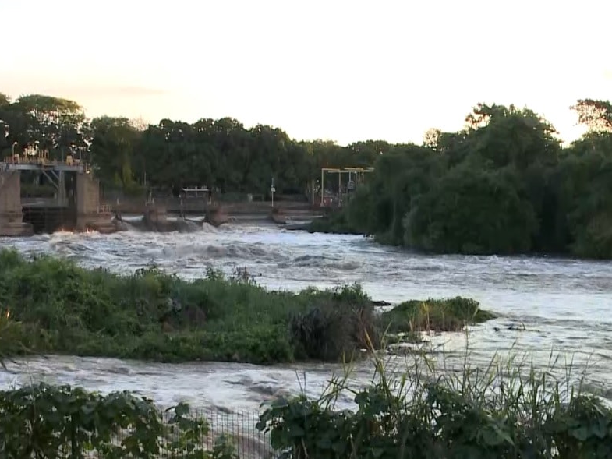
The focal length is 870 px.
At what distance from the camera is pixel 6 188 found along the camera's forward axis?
66.3 meters

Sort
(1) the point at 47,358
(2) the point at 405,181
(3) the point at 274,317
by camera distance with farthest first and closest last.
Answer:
1. (2) the point at 405,181
2. (3) the point at 274,317
3. (1) the point at 47,358

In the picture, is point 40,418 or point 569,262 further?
point 569,262

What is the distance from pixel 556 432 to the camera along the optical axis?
5.18m

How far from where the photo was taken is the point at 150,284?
17.9m

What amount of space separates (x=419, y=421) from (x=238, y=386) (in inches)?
271

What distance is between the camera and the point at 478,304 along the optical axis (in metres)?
21.2

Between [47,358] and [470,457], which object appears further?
[47,358]

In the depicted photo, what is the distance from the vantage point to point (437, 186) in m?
55.7

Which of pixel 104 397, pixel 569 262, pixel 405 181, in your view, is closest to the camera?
pixel 104 397

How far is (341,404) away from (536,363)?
5.39m

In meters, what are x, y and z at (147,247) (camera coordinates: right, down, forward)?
(-9.41, 1.07, 51.56)

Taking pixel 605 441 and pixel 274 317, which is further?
pixel 274 317

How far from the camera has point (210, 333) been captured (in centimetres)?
1524

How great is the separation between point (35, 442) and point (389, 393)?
2.37 metres

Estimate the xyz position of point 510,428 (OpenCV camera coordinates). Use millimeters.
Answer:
(1216, 1188, 5168)

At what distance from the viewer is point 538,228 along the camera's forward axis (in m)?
53.7

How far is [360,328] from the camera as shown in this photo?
15379 millimetres

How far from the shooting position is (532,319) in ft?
71.4

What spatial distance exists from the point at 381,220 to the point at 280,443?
60.3 meters

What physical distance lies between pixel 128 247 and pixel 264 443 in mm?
45769

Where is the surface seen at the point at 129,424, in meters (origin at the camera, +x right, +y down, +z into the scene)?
(-1.19, 1.31, 5.84)

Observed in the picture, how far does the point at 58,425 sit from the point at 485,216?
1922 inches
